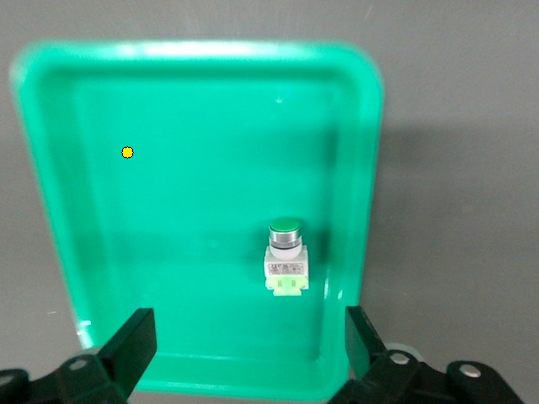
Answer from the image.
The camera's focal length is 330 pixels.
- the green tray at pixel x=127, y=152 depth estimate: 27.5 centimeters.
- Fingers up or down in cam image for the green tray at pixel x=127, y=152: Up.
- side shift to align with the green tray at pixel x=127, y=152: 11.3 centimeters to the left.
